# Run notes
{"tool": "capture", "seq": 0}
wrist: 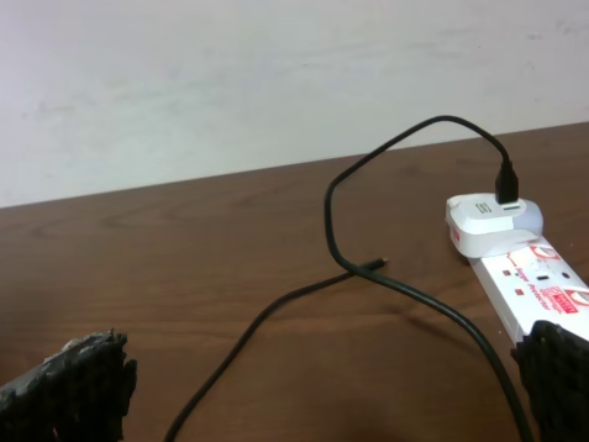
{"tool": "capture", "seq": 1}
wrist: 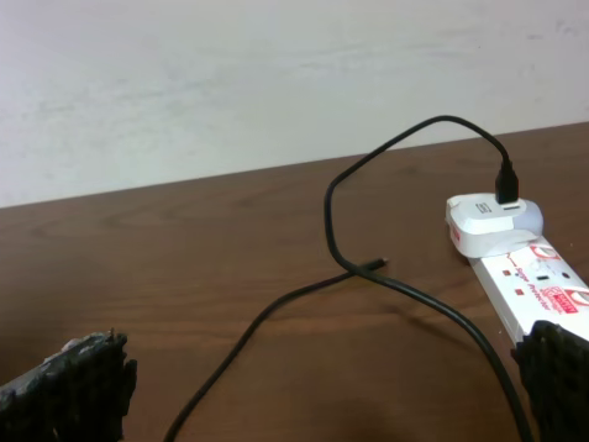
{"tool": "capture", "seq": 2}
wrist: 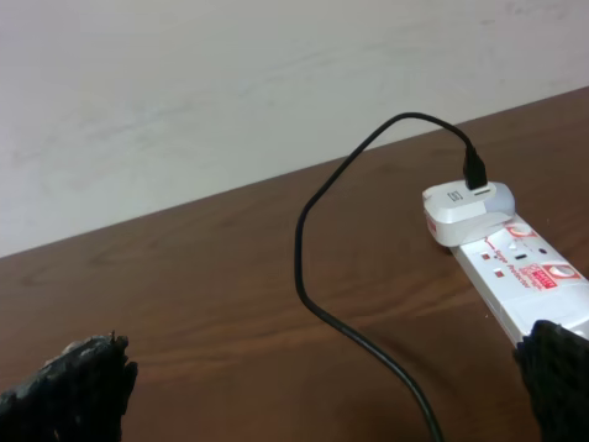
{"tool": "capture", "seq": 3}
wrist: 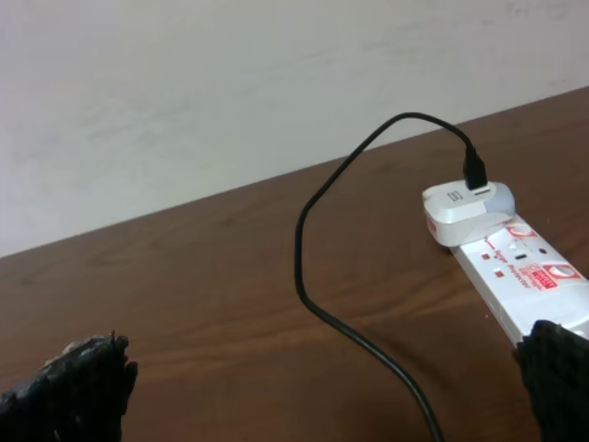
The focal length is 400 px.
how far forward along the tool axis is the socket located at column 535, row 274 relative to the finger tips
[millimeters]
161
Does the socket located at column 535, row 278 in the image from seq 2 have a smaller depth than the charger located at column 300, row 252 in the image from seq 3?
Yep.
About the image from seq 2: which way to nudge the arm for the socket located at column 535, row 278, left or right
right
